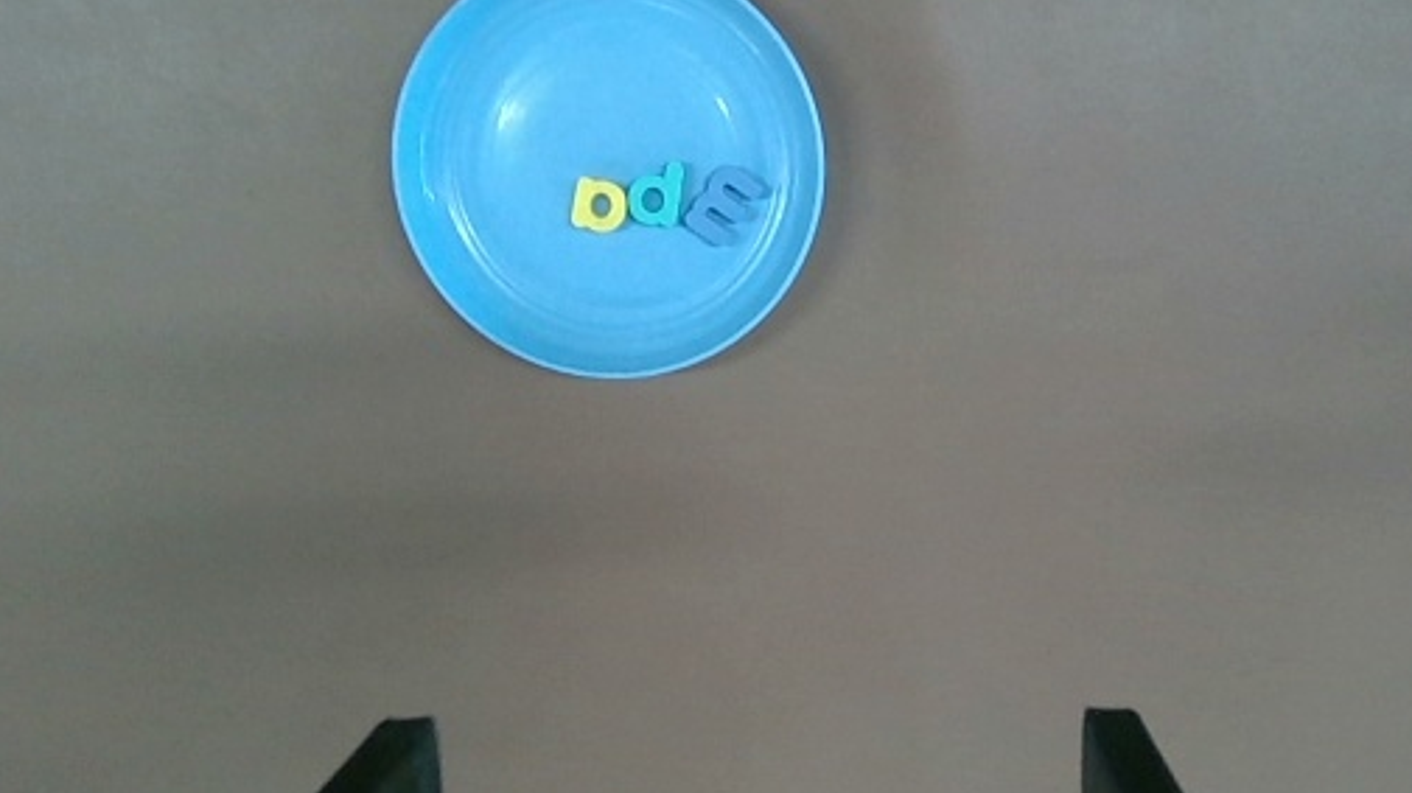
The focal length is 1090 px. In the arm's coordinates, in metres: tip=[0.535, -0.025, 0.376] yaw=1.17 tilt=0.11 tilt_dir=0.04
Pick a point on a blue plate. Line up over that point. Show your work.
Blue plate: at (598, 65)
Going straight down, the gripper lands at: (778, 309)
Offset right in the picture ≈ -0.081 m
Offset up in the picture ≈ 0.120 m
Picture right, in the arm's axes = (cos(yaw), sin(yaw)) = (cos(1.17), sin(1.17)) = (0.390, 0.921)
Picture up, in the arm's axes = (-sin(yaw), cos(yaw)) = (-0.921, 0.390)
Move = offset right · picture right + offset up · picture up = -0.081 · (0.390, 0.921) + 0.120 · (-0.921, 0.390) = (-0.142, -0.028) m
Goal = tip + move = (0.535, -0.025) + (-0.142, -0.028) = (0.393, -0.053) m
Distance to move = √((-0.142)² + (-0.028)²) = 0.145 m
Lined up before the move (within 0.02 m)? 0.145 ≥ 0.02, so no
